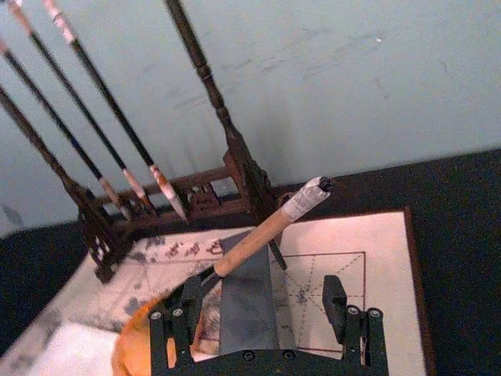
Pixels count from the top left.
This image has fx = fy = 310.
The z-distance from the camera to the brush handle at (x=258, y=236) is 219 millimetres.
